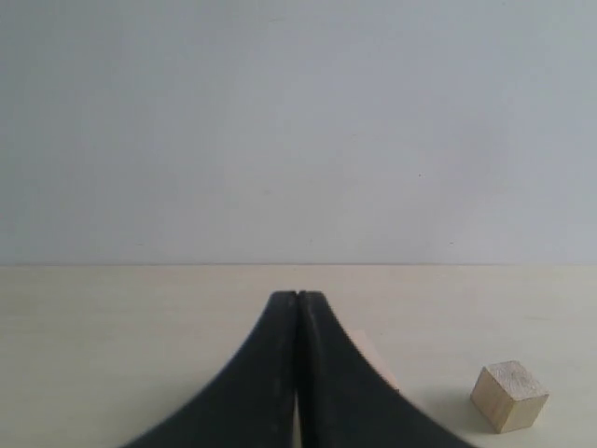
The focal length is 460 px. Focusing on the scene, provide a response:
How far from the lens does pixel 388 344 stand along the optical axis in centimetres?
58.3

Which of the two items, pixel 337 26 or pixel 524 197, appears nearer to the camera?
pixel 337 26

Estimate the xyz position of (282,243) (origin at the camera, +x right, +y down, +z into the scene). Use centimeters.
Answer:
(-2.1, 6.0, 68.7)

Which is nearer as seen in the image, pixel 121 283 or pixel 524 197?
pixel 121 283

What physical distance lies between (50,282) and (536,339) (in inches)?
25.80

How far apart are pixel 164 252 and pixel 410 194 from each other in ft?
1.208

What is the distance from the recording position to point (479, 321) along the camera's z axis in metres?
0.652

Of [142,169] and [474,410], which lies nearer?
[474,410]

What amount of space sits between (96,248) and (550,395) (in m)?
0.603

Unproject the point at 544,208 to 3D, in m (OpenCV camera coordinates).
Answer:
(0.397, 0.009, 0.743)

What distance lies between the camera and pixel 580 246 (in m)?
0.810

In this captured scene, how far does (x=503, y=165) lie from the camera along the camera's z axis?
68.1 cm

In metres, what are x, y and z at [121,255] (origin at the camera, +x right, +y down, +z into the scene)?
(-0.245, 0.073, 0.648)

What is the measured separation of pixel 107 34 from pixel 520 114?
0.532 metres

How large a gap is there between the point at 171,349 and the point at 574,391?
18.85 inches

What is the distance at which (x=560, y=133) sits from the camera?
668mm

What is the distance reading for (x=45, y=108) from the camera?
0.521 metres

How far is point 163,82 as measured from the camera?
52.9 cm

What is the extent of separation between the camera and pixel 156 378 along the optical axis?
1.608ft

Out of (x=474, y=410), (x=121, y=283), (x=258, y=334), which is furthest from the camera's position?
(x=121, y=283)

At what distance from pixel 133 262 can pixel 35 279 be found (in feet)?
0.397

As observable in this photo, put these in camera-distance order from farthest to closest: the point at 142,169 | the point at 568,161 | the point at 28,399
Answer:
the point at 568,161, the point at 142,169, the point at 28,399

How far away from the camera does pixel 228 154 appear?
23.34 inches
